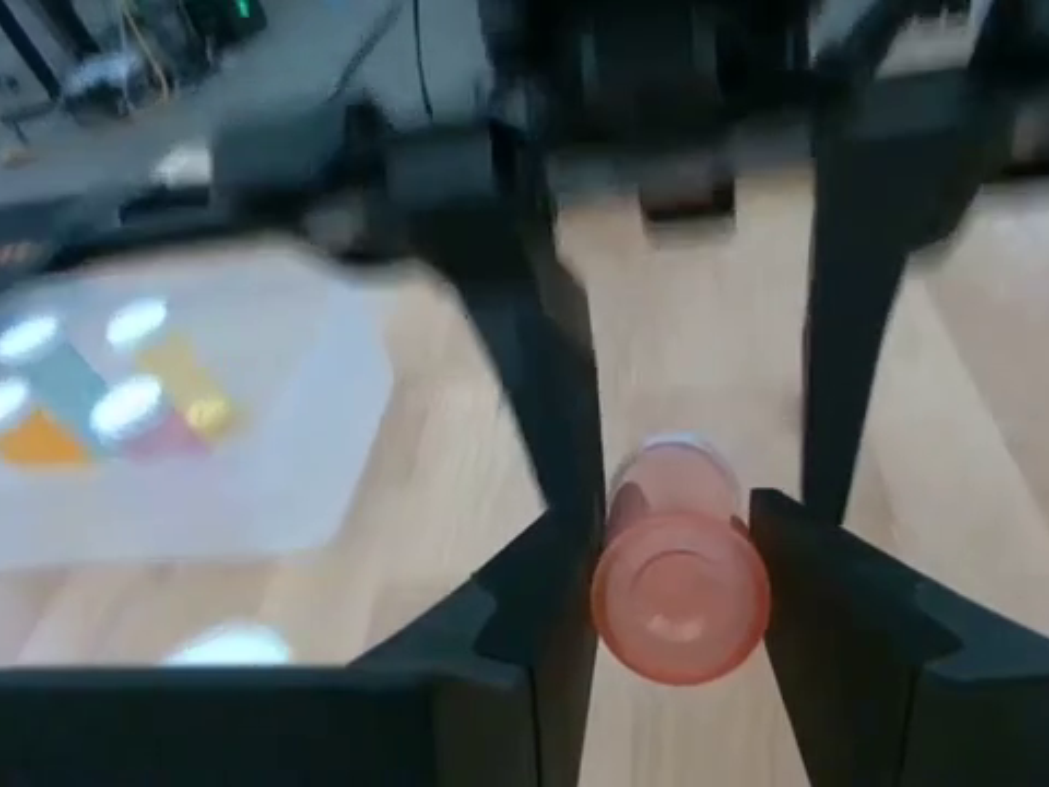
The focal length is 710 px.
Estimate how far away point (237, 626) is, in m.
0.257
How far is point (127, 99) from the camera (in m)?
3.471
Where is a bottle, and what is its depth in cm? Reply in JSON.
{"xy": [682, 600], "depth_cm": 8.6}
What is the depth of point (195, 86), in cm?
360.3
